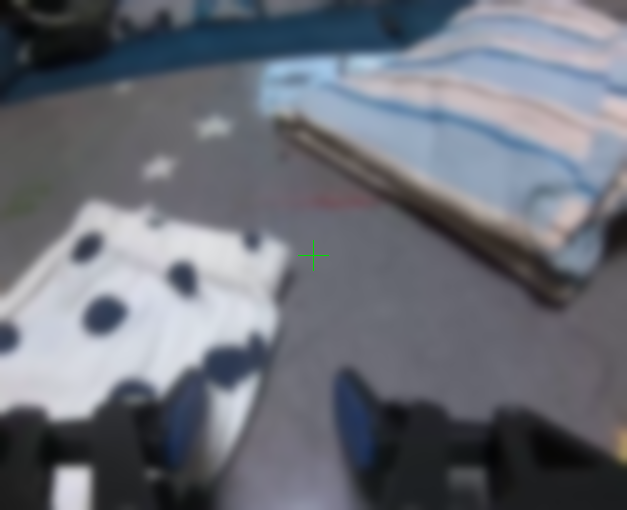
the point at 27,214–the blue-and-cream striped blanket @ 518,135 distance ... 11.3 inches
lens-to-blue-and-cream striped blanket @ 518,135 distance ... 8.2 inches
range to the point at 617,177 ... 7.1 inches
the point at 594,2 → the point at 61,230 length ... 72.8 inches
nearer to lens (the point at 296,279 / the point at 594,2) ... The point at 296,279
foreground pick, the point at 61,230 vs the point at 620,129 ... The point at 620,129
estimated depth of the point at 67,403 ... 6.7 inches
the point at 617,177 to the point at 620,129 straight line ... 1.0 inches
